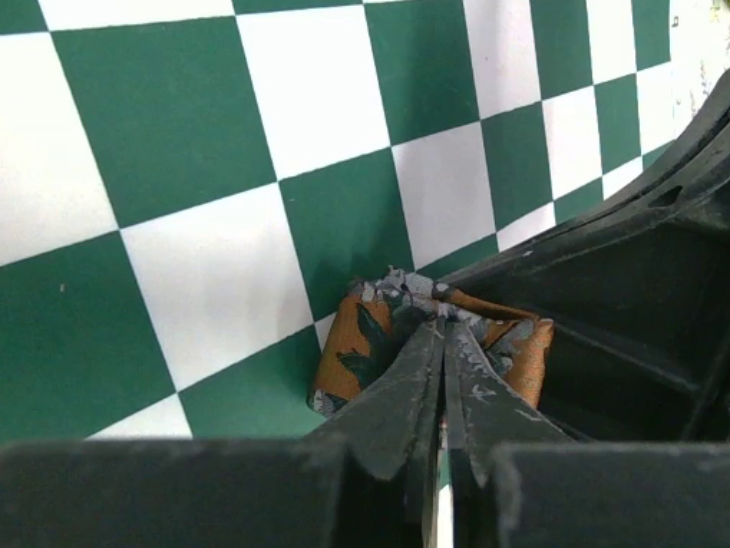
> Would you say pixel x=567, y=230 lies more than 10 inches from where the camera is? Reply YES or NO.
NO
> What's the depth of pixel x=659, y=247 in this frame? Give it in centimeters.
13.6 centimeters
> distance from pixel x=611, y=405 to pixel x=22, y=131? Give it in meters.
0.137 meters
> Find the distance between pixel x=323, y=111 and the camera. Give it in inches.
6.1 inches
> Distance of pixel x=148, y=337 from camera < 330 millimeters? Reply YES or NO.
YES
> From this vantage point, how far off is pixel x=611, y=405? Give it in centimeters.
14.7 centimeters
